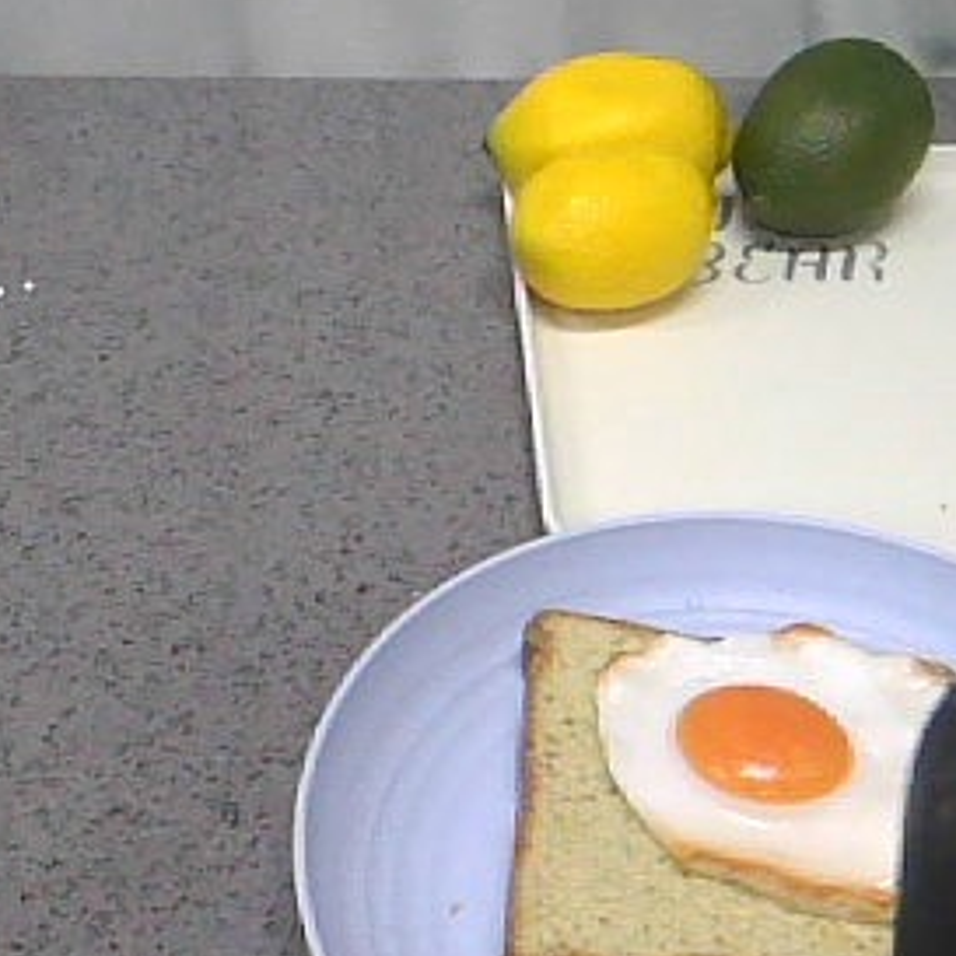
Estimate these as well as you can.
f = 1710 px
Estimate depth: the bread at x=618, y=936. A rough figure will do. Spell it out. thirty-seven centimetres
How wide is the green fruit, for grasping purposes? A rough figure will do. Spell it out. six centimetres
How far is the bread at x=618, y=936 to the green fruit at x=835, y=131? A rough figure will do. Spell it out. thirty-five centimetres
